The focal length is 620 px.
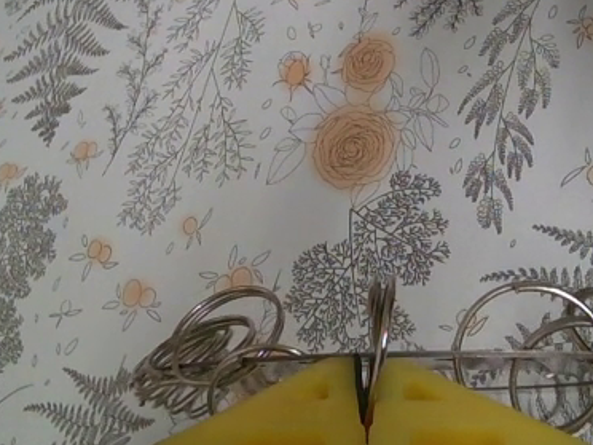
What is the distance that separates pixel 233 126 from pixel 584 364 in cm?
19.1

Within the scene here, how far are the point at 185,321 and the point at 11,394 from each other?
0.367ft

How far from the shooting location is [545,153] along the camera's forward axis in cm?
23.5

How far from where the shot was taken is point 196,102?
0.327 meters

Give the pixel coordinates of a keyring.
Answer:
[477,353]

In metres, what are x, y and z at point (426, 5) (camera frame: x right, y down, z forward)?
(0.060, -0.101, 0.278)

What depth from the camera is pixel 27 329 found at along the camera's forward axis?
0.338 metres

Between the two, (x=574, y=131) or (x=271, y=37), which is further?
(x=271, y=37)

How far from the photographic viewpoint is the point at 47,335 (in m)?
0.330

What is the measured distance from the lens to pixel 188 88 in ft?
1.092

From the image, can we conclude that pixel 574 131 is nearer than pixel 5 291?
Yes

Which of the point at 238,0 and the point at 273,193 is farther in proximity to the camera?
the point at 238,0

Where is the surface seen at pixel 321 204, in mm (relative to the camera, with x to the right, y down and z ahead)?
(11, -8, 276)

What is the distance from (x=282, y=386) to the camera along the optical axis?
0.278ft

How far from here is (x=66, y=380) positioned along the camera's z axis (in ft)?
1.038

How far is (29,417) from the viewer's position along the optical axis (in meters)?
0.321

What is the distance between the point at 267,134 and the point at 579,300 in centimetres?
15.9

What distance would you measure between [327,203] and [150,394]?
117mm
